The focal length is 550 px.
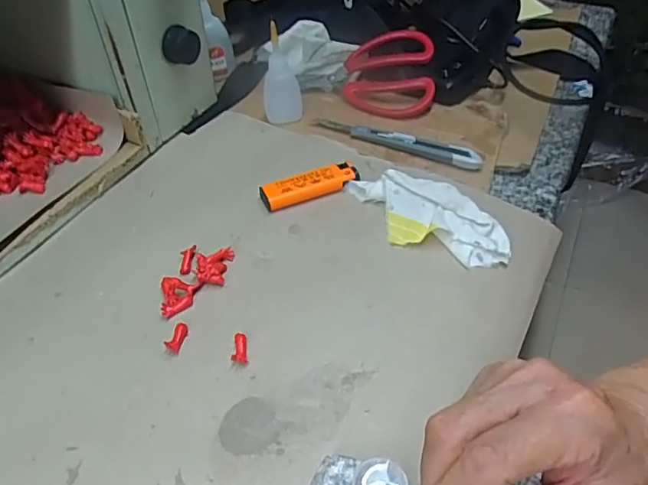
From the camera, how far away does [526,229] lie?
0.43 meters

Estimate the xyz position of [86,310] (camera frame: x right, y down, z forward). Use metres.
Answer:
(-0.165, 0.048, 0.385)

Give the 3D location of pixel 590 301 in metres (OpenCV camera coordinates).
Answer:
(0.678, 0.149, 1.412)

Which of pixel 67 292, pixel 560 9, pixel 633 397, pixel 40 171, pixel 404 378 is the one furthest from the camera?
pixel 560 9

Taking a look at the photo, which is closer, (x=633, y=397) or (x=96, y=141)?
(x=633, y=397)

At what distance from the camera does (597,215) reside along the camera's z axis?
5.130 feet

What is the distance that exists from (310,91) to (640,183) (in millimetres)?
1373

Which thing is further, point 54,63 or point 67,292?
point 54,63

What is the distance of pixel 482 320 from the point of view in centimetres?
37.3

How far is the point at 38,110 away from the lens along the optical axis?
49.2cm

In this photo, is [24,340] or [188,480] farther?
[24,340]

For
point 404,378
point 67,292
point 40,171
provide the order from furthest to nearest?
point 40,171 → point 67,292 → point 404,378

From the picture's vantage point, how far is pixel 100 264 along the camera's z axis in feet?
1.35

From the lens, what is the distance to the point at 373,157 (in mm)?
489

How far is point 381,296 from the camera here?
1.254 feet

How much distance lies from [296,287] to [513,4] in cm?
39.3

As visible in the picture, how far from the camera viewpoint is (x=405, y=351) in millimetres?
353

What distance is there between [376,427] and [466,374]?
0.07m

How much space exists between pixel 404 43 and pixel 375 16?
0.06 metres

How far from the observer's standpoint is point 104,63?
17.69 inches

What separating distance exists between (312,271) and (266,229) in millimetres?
55

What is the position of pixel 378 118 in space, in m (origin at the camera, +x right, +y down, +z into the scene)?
(0.052, -0.118, 0.529)

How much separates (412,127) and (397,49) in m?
0.09
